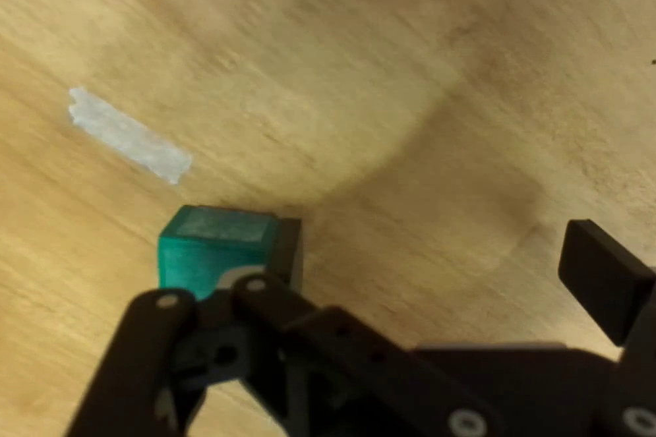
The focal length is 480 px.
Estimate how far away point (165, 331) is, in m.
0.10
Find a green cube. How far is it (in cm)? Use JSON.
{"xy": [204, 255], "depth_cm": 14.3}
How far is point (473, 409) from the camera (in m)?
0.07
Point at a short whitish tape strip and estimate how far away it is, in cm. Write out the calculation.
Pixel: (129, 136)
Endpoints: (116, 151), (135, 119)
Size in pixels = √((135 − 116)² + (151 − 119)²) = 37 px
Real size ≈ 1.3 cm
Distance from the camera = focal length × real size / size in pixels = 480 × 1.3 / 37 = 16.9 cm
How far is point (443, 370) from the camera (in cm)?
8.6
